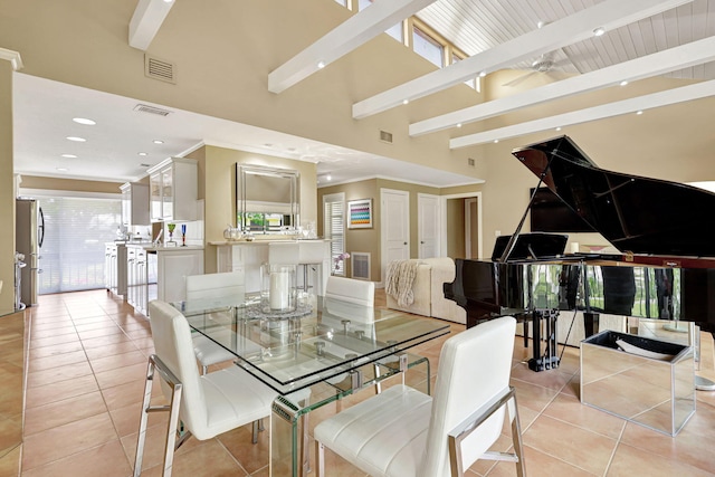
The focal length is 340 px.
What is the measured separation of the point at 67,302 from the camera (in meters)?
5.89

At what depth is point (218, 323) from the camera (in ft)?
6.22

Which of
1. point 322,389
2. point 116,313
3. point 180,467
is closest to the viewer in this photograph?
point 322,389

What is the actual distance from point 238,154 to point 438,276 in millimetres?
3307

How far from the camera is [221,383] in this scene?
5.10ft

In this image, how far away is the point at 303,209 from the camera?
563 centimetres

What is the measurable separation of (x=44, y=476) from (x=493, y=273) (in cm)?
274

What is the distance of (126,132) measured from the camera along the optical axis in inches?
161

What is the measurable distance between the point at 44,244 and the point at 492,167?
9660 mm

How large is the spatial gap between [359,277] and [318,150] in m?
3.42

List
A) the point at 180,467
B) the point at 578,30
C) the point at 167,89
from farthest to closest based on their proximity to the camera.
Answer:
1. the point at 167,89
2. the point at 578,30
3. the point at 180,467

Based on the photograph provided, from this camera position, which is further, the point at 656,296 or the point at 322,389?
the point at 656,296

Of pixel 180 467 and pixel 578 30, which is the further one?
pixel 578 30

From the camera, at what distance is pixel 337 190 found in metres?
8.02

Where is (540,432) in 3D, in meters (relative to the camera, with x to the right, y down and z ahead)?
(1.05, 1.12, 1.96)

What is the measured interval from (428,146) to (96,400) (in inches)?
226

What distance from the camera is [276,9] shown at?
4.18 meters

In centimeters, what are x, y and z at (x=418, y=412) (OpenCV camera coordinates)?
(23, 66, 129)

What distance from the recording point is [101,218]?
299 inches

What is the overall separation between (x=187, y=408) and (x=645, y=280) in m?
2.46

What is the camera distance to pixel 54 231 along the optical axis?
7000mm

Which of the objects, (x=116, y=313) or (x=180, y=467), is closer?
(x=180, y=467)

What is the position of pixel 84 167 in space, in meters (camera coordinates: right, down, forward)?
(-4.88, -1.28, 6.07)
